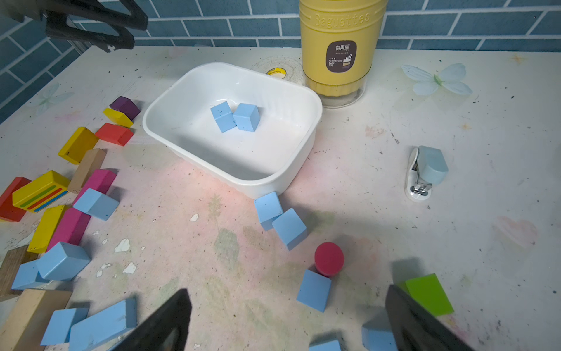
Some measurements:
**In the photo, does the green block located at <425, 289> sit to the right or to the left of the fingertips?**
right

**The red disc won't move. To reach it, does the small cube located at <267, 204> go up or down in the image?**
down

**Are the jaws located left of the red disc in this frame? (Y/N)**
Y

